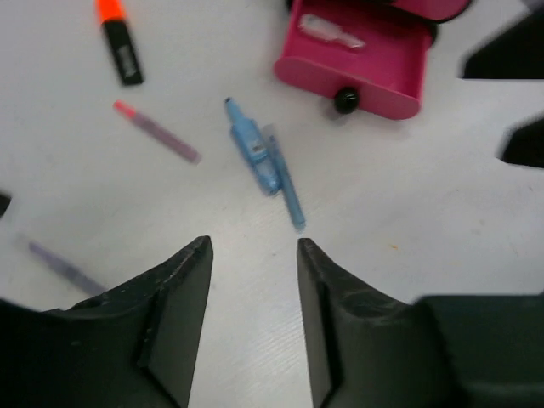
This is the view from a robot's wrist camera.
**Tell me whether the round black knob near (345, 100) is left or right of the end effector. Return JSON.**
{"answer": "right"}

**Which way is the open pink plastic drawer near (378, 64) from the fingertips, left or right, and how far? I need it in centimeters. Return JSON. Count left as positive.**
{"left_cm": -14.8}

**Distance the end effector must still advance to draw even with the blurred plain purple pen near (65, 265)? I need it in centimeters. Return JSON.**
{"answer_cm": 6.1}

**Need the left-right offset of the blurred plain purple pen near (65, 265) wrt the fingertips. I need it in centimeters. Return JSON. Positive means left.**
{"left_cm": 17.1}

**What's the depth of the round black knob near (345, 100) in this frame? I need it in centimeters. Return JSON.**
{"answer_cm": 37.0}

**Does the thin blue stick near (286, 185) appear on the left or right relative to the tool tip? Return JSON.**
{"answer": "right"}

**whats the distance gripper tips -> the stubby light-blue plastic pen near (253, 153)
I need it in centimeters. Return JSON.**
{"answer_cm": 21.3}

